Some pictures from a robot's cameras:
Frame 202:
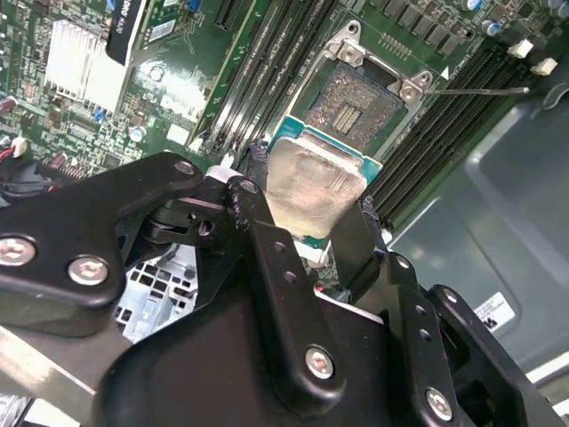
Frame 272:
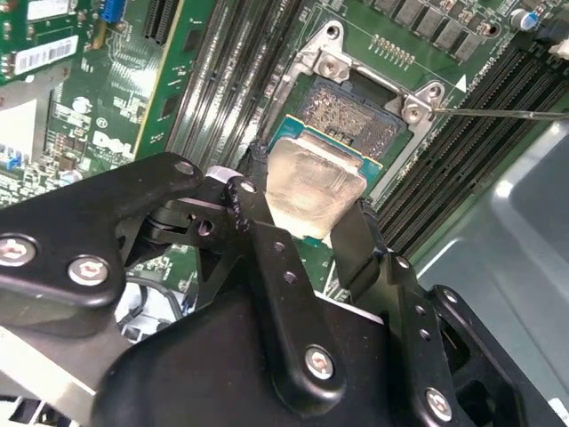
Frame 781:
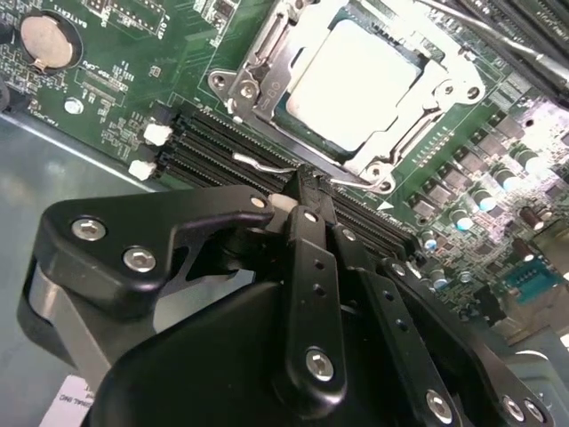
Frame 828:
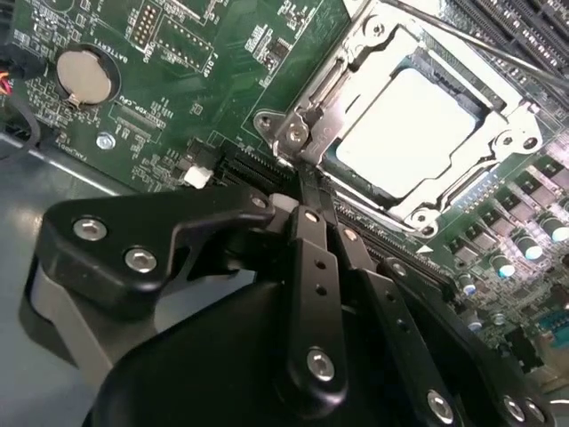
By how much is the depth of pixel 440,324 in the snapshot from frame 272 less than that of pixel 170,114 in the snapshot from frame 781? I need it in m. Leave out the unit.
0.038
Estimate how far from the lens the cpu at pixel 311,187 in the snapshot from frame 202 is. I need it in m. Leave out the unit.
0.146
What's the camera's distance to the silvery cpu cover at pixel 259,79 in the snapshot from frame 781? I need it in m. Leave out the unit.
0.147
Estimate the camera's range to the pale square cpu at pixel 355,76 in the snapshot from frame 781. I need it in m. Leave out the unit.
0.141
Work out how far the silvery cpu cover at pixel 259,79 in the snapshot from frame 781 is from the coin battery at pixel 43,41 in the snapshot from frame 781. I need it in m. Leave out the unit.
0.088
